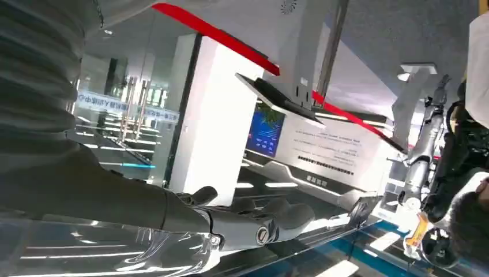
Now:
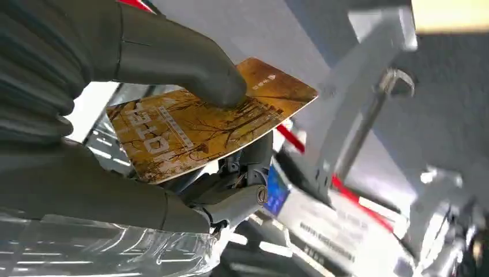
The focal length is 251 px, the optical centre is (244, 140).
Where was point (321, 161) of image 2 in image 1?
[298, 78]
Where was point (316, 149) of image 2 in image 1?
[290, 68]
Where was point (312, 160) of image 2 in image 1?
[289, 78]
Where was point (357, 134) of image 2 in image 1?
[328, 47]
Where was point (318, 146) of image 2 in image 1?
[290, 65]
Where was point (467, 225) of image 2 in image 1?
[442, 103]
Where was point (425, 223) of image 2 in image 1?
[408, 119]
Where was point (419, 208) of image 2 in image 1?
[400, 106]
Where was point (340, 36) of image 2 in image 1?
out of view
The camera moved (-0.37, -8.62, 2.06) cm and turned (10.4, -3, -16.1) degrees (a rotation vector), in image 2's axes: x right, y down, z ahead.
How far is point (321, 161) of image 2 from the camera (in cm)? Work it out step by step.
Same point in image 1: (298, 78)
Lens distortion: small
With the camera's turn undone = (298, 78) rotated by (-10.4, 3, 16.1) degrees = (319, 143)
Disparity in y = 143 - 161 = -18 px
Pixels from centre = 143 - 140 = 3 px
Depth = (focal length * move down - pixels from centre * move ahead) / disparity = (251 * (-8.62) - 3 * 2.06) / (-18) = (-2163.62 - 6.18) / (-18) = -2169.8 / (-18) = 120.5 cm
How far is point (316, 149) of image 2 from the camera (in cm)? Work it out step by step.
Same point in image 1: (290, 68)
Lens distortion: small
With the camera's turn undone = (290, 68) rotated by (-10.4, 3, 16.1) degrees = (314, 131)
Disparity in y = 131 - 149 = -18 px
Pixels from centre = 131 - 140 = -9 px
Depth = (focal length * move down - pixels from centre * move ahead) / disparity = (251 * (-8.62) - (-9) * 2.06) / (-18) = (-2163.62 - (-18.54)) / (-18) = -2145.08 / (-18) = 119.2 cm
